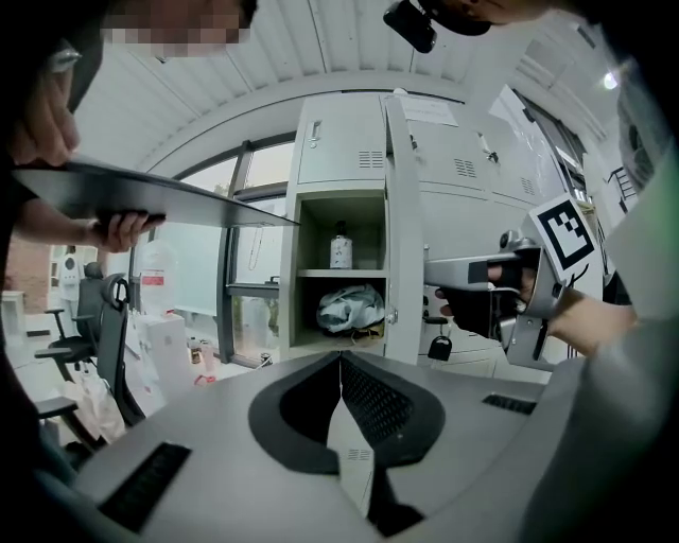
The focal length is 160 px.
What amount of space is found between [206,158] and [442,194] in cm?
255.9

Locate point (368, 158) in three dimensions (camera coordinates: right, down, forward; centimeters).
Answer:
(8.6, -32.9, 39.4)

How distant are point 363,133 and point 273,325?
135.7cm

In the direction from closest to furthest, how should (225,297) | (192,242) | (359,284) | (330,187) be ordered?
(330,187)
(359,284)
(225,297)
(192,242)

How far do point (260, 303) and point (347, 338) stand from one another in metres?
1.053

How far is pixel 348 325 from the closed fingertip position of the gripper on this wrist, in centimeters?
37.9

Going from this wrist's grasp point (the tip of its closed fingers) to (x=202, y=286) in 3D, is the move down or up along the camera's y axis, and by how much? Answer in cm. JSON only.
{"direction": "down", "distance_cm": 7.6}

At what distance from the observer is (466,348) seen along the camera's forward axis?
33.2cm

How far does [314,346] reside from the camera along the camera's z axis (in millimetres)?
407

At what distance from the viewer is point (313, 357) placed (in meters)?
0.098

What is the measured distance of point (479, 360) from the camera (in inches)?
12.72

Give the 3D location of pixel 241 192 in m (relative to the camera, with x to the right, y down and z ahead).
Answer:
(-0.910, -0.767, 1.274)

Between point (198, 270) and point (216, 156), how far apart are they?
1423 mm

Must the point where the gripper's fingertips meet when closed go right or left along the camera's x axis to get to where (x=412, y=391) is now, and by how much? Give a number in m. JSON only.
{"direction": "right", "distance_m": 0.024}

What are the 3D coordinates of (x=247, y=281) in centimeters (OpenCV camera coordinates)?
(-77.1, 6.4, 125.6)

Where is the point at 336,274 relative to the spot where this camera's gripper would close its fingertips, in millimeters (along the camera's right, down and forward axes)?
(-12, -53, 308)

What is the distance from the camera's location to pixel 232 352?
1235 millimetres

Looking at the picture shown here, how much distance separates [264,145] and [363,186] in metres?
1.677

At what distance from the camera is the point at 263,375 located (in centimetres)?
7.3

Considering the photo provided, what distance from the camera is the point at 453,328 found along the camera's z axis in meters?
0.341

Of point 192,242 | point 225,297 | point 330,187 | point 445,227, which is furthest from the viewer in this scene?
point 192,242

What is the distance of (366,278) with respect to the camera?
568mm

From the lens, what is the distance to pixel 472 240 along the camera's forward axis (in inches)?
13.59

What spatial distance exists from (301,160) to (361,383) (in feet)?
1.795

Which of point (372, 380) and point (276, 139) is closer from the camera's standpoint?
point (372, 380)

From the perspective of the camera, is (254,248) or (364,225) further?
(254,248)

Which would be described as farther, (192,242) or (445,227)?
(192,242)
